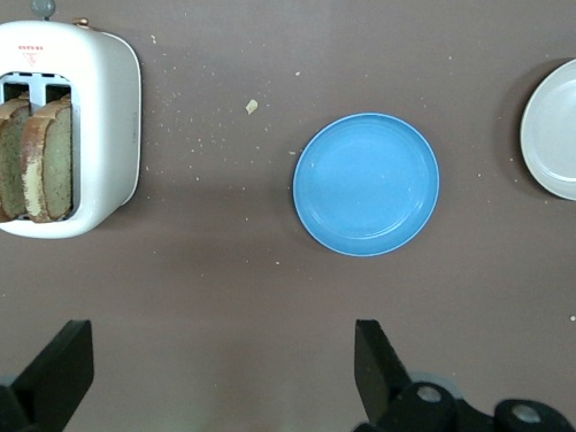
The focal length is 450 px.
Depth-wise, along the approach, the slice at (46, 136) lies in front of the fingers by 22.2 centimeters.
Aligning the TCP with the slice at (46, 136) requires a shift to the left.
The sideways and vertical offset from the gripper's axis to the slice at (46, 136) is 16.7 centimeters left and 6.5 centimeters up.
